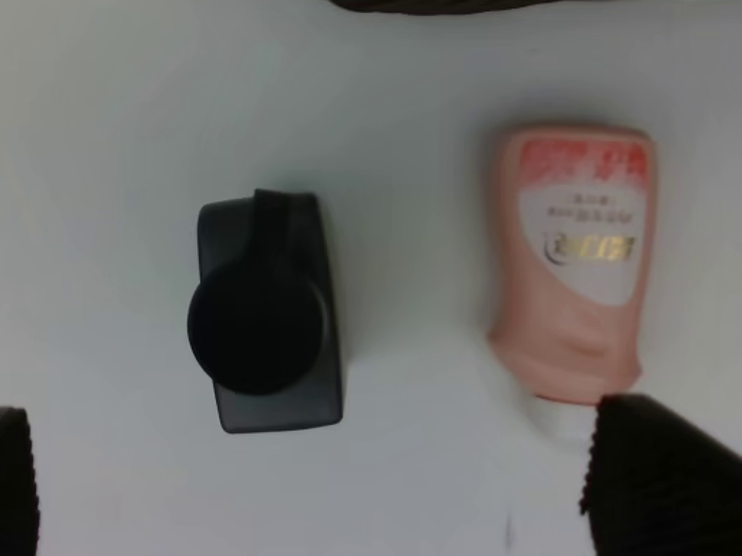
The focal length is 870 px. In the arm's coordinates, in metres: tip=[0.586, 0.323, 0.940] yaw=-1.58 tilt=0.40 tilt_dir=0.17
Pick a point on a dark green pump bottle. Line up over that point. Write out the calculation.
Dark green pump bottle: at (267, 317)
Where the gripper would land: (326, 344)
Offset right in the picture ≈ -0.014 m
Offset up in the picture ≈ 0.006 m
Picture right, in the arm's axes = (cos(yaw), sin(yaw)) = (cos(-1.58), sin(-1.58)) = (-0.009, -1.000)
Picture up, in the arm's axes = (-sin(yaw), cos(yaw)) = (1.000, -0.009)
Move = offset right * picture right + offset up * picture up = -0.014 * (-0.009, -1.000) + 0.006 * (1.000, -0.009) = (0.006, 0.014) m
New position = tip + move = (0.586, 0.323) + (0.006, 0.014) = (0.592, 0.337) m
Length of the move = sqrt(0.006^2 + 0.014^2) = 0.015 m
Lined up already (within 0.02 m)? 0.015 < 0.02, so yes
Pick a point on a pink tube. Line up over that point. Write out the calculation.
Pink tube: at (572, 255)
Where the gripper would land: (326, 344)
Offset right in the picture ≈ 0.079 m
Offset up in the picture ≈ 0.014 m
Picture right, in the arm's axes = (cos(yaw), sin(yaw)) = (cos(-1.58), sin(-1.58)) = (-0.009, -1.000)
Picture up, in the arm's axes = (-sin(yaw), cos(yaw)) = (1.000, -0.009)
Move = offset right * picture right + offset up * picture up = 0.079 * (-0.009, -1.000) + 0.014 * (1.000, -0.009) = (0.013, -0.079) m
New position = tip + move = (0.586, 0.323) + (0.013, -0.079) = (0.599, 0.244) m
Length of the move = sqrt(0.013^2 + (-0.079)^2) = 0.080 m
Lined up already (within 0.02 m)? 0.080 >= 0.02, so no
